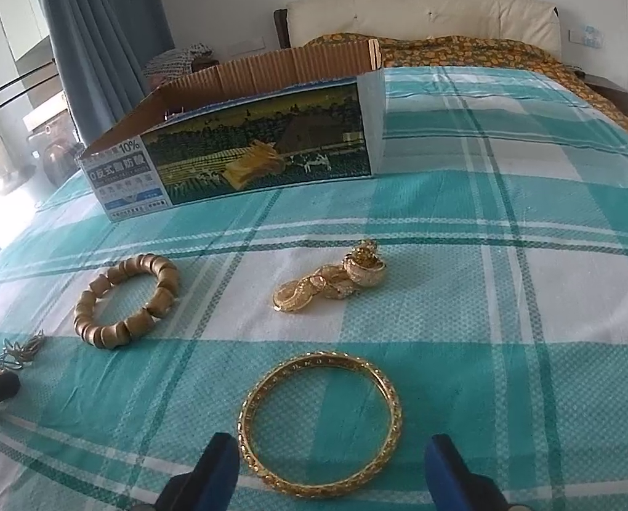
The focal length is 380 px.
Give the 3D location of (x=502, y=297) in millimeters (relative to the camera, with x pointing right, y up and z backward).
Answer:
(97, -18, -177)

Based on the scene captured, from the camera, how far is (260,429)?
146 millimetres

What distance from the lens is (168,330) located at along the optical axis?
209 millimetres

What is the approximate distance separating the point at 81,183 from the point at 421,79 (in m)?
0.575

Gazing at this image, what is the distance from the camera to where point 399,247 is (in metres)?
0.225

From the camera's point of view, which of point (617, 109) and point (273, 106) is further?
point (617, 109)

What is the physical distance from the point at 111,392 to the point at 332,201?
0.198 meters

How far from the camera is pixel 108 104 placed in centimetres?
158.6

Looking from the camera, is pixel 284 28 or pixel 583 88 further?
pixel 284 28

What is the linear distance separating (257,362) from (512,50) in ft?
7.579

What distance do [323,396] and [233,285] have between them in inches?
3.96

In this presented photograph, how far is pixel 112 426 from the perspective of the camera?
0.530 ft

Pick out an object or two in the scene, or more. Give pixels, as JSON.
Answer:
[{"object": "gold bangle", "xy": [319, 425]}]

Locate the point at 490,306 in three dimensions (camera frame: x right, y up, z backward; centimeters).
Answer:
(8.8, -2.3, -17.4)

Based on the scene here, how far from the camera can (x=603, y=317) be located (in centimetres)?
15.2

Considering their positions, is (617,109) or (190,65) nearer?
(617,109)

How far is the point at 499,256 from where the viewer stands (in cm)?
20.2

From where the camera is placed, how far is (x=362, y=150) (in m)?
0.287
